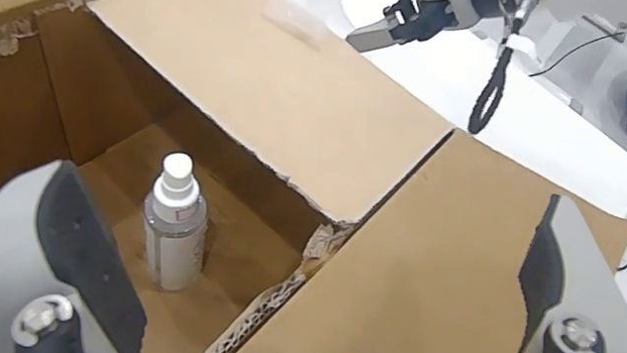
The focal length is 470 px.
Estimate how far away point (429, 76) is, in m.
0.610
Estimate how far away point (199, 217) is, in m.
0.297
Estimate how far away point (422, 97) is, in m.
0.581
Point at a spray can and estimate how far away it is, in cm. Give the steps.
Position in the image: (176, 210)
Edge pixels: (145, 222), (206, 222)
Span in the image = 206 - 145 = 61 px
Actual span ≈ 3.7 cm
Distance from the camera = focal length · actual span / span in the image = 470 · 3.7 / 61 = 28.5 cm
